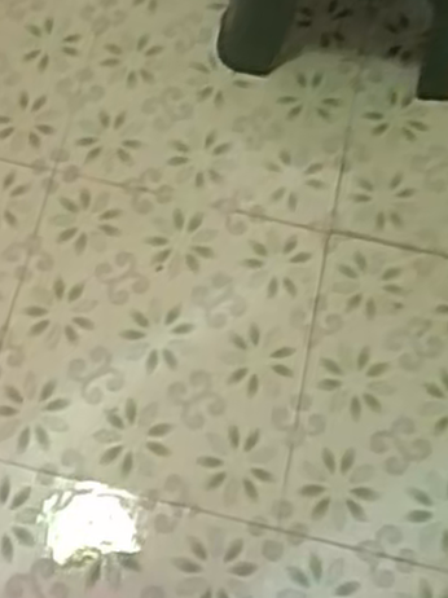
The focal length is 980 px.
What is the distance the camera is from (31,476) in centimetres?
96.9

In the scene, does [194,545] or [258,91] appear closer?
[194,545]

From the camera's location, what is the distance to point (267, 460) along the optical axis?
0.984 meters

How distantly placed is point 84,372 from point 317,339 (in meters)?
0.238

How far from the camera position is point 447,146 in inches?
43.15

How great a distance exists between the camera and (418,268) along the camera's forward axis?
104.8cm

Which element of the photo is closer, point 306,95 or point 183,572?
point 183,572

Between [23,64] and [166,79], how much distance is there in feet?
0.540

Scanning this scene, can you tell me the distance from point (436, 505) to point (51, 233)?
46.8 cm

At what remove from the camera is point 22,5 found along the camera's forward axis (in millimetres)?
1140

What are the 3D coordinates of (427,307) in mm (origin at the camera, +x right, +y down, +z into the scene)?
(209, 7, 1036)

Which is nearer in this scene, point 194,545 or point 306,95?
point 194,545

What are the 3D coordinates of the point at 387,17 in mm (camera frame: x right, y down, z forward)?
(189, -322, 1105)

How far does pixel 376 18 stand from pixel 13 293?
1.682 ft

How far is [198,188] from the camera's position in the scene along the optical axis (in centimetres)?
106.5

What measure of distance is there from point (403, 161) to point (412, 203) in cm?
5.1

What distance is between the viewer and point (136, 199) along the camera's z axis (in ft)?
3.458

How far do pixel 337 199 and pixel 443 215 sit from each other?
0.113m

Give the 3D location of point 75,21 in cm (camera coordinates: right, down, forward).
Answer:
(-17.3, -32.4, 111.5)

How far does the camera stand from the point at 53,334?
1013mm

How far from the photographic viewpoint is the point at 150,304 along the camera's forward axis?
102.4 cm
